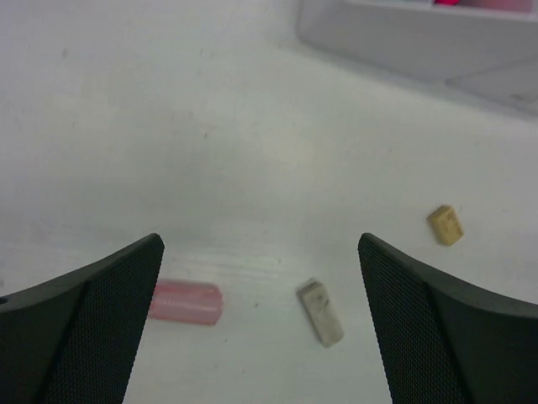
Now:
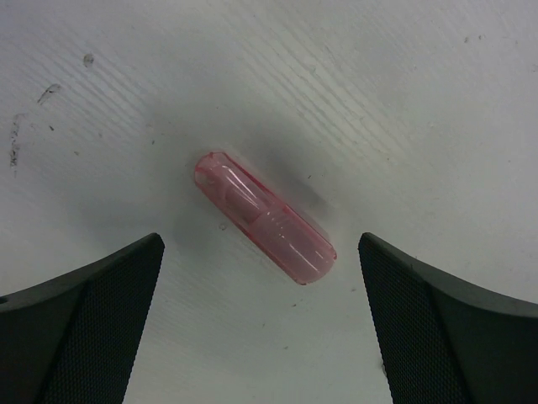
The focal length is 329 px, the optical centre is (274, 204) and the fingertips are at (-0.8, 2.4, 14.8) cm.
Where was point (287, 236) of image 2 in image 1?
[179, 301]
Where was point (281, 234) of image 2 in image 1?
[174, 303]
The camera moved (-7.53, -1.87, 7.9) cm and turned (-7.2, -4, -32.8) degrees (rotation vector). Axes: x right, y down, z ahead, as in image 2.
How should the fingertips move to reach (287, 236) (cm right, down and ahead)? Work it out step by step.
In image 1: (179, 301)
Lens distortion: small
Corrected for the turn = (179, 301) rotated by (7.2, 4, 32.8) degrees = (179, 201)
Parallax in x = 179 - 287 = -108 px
Pixels from centre = 179 - 274 = -95 px
Depth = (focal length * move right - pixels from centre * move ahead) / parallax = (329 * (-7.53) - (-95) * 7.9) / (-108) = (-2477.37 - (-750.5)) / (-108) = -1726.87 / (-108) = 16.0 cm
Right of the camera = (x - centre x) * depth / focal length = (287 - 274) * 16.0 / 329 = 0.6 cm
Down from the camera = (y - centre y) * depth / focal length = (236 - 204) * 16.0 / 329 = 1.6 cm
From the fingertips = (right, down, depth) - fingertips = (0.6, 1.6, 16.0) - (-0.8, 2.4, 14.8) = (1.4, -0.8, 1.2) cm
Between the fingers? maybe
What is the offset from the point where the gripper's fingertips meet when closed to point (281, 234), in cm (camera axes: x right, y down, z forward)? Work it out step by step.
In image 1: (174, 303)
Lens distortion: small
Corrected for the turn = (174, 303) rotated by (7.2, 4, 32.8) degrees = (174, 200)
Parallax in x = 174 - 281 = -107 px
Pixels from centre = 174 - 274 = -100 px
Depth = (focal length * move right - pixels from centre * move ahead) / parallax = (329 * (-7.53) - (-100) * 7.9) / (-107) = (-2477.37 - (-790)) / (-107) = -1687.37 / (-107) = 15.8 cm
Right of the camera = (x - centre x) * depth / focal length = (281 - 274) * 15.8 / 329 = 0.3 cm
Down from the camera = (y - centre y) * depth / focal length = (234 - 204) * 15.8 / 329 = 1.4 cm
From the fingertips = (right, down, depth) - fingertips = (0.3, 1.4, 15.8) - (-0.8, 2.4, 14.8) = (1.1, -1.0, 1.0) cm
Between the fingers? maybe
